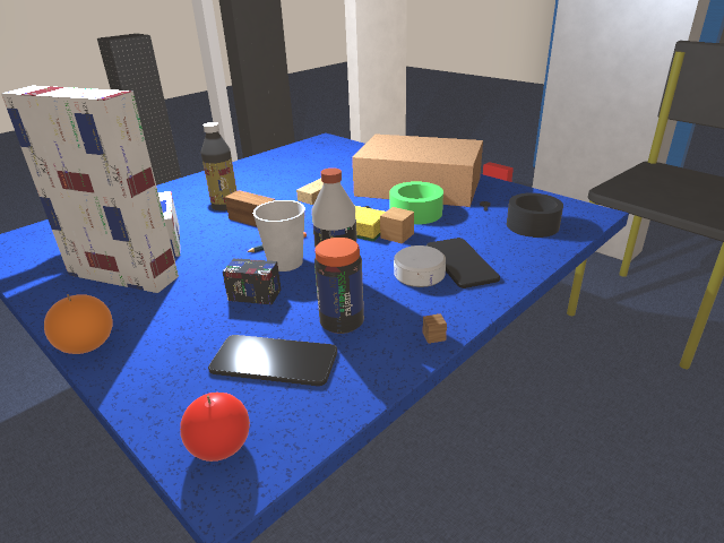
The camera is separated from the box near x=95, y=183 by 78.7 cm.
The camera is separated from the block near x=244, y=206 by 105.5 cm.
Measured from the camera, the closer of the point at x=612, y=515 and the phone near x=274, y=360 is the phone near x=274, y=360.
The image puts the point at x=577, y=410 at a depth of 148.0 cm.
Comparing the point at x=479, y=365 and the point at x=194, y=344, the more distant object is the point at x=479, y=365.
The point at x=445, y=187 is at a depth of 110.6 cm.
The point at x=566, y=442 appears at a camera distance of 138.3 cm.
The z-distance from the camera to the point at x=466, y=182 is 108.7 cm.
